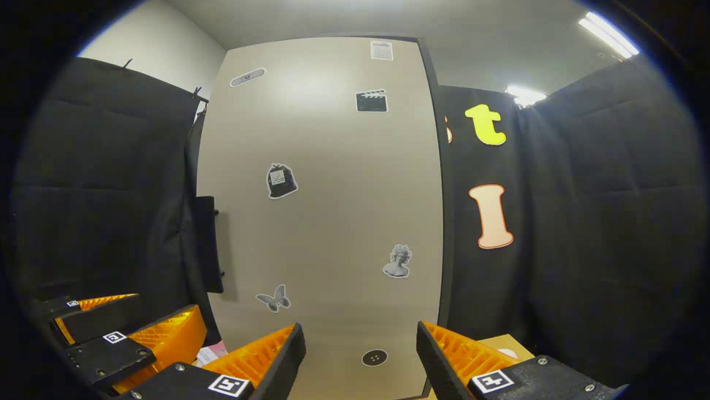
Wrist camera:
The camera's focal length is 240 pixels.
The surface at (211, 374) and the surface at (463, 126): distance in centimetres?
131.4 cm.
Check whether the distance from the camera to the surface at (243, 170) exceeds 18 cm.
Yes.
The surface at (463, 126) vs the surface at (505, 284): is the first one farther from the camera?
Yes.
What distance separates the surface at (483, 380) from the camera in centimetres?
5.3 cm.
I'd like to know the distance between the surface at (483, 380) and the surface at (505, 284). [centimetres]
103.1 cm.
Give me the depth of the surface at (434, 275). [centimetres]
29.1 cm.
Which of the two, the surface at (175, 152) or the surface at (211, 374), is further from the camera?
The surface at (175, 152).
How far is the surface at (434, 275) located from the surface at (175, 152) in centimetres?
109.4 cm.
